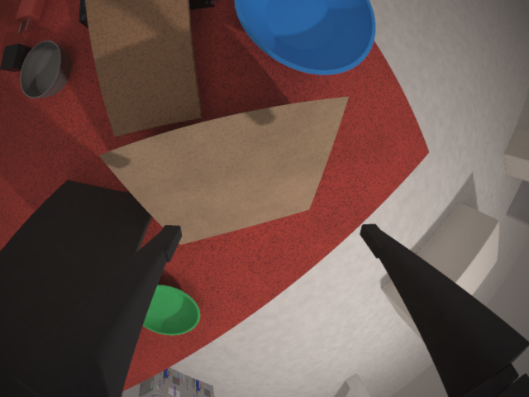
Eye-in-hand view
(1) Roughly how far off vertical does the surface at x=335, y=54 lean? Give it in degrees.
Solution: 45
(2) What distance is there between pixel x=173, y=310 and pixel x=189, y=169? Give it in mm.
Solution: 215
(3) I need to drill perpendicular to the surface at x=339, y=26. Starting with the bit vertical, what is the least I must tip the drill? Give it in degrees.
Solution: 41
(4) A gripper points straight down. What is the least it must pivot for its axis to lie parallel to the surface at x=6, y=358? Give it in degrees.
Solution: 12
